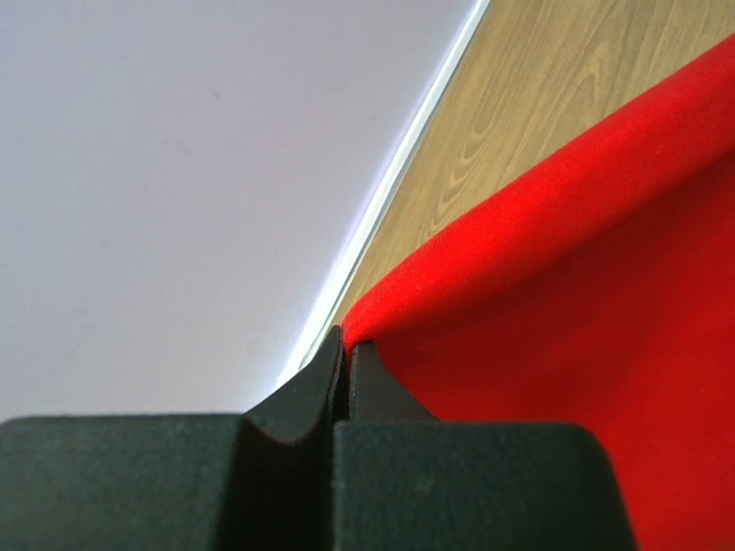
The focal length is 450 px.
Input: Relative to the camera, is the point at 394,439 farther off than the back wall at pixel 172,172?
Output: nope
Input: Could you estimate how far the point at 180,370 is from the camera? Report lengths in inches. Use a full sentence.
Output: The point at 180,370 appears at a camera distance of 14.2 inches.
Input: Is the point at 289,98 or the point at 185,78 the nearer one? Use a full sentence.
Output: Checking the point at 289,98 against the point at 185,78, the one with less depth is the point at 185,78.
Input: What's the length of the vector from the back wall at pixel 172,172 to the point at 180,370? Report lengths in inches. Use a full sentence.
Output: The back wall at pixel 172,172 and the point at 180,370 are 6.1 inches apart.
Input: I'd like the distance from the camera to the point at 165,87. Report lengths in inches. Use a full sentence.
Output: The scene depth at the point at 165,87 is 11.9 inches.
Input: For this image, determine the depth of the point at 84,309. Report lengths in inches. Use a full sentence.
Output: The scene depth at the point at 84,309 is 12.0 inches.
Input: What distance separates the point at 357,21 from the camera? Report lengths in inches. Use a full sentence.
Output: The point at 357,21 sits 15.0 inches from the camera.
